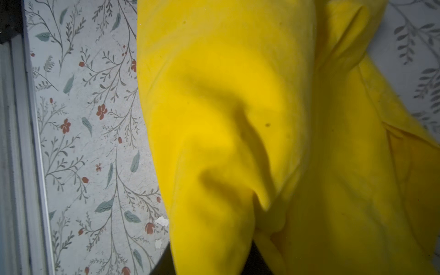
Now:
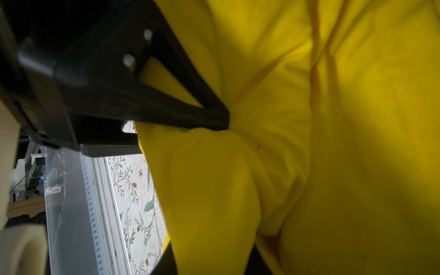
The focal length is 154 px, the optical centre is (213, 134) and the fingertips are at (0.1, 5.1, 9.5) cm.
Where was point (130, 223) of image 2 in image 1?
[67, 225]
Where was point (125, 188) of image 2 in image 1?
[67, 182]
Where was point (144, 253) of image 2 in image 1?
[85, 260]
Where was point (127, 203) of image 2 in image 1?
[67, 199]
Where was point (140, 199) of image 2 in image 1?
[90, 197]
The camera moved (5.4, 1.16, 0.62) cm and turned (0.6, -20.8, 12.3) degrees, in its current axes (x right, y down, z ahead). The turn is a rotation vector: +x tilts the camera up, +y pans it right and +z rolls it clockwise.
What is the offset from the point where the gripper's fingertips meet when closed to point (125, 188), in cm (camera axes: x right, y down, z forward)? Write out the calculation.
Match in image 1: (67, 182)
Lens distortion: small
With the camera's turn undone = (67, 182) rotated by (-0.6, 20.8, -12.3) degrees = (158, 192)
Disparity in x = 158 - 125 = 33 px
Pixels from centre = 158 - 213 = -55 px
Depth = (focal length · move right - pixels from centre · move ahead) / disparity = (154 · 5.4 - (-55) · 0.62) / 33 = (831.6 - (-34.1)) / 33 = 865.7 / 33 = 26.2 cm
Right of the camera ≈ -15.0 cm
Down from the camera ≈ 8.5 cm
From the fingertips = (right, down, depth) - fingertips = (-15.0, 8.5, 26.2) - (0.1, 5.1, 9.5) = (-15.1, 3.4, 16.7) cm
If I closed now, would that point be between the fingertips? no
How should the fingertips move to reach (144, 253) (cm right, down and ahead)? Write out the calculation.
Match in image 1: (85, 260)
Lens distortion: small
With the camera's turn undone = (85, 260) rotated by (-0.6, 20.8, -12.3) degrees = (182, 257)
Disparity in x = 182 - 144 = 38 px
Pixels from centre = 182 - 213 = -31 px
Depth = (focal length · move right - pixels from centre · move ahead) / disparity = (154 · 5.4 - (-31) · 0.62) / 38 = (831.6 - (-19.22)) / 38 = 850.82 / 38 = 22.4 cm
Right of the camera ≈ -10.0 cm
Down from the camera ≈ 16.1 cm
From the fingertips = (right, down, depth) - fingertips = (-10.0, 16.1, 22.4) - (0.1, 5.1, 9.5) = (-10.1, 11.0, 12.9) cm
If I closed now, would that point be between the fingertips? no
